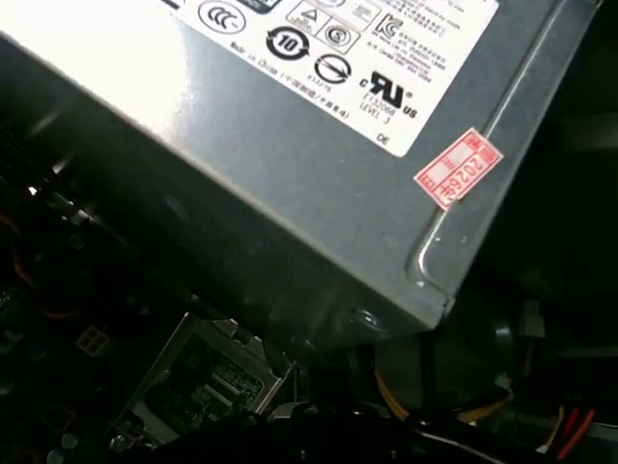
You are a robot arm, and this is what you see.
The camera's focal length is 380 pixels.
- distance camera to pixel <331, 259>: 5.0 centimetres
- deeper of pixel <562, 279> and pixel <587, 201>: Pixel <562, 279>
- farther one between the grey power-supply box at <319, 164> and pixel <516, 232>: Pixel <516, 232>
- front-most of pixel <593, 141>, pixel <572, 263>: Pixel <593, 141>
- pixel <105, 161> camera range: 8.2 centimetres
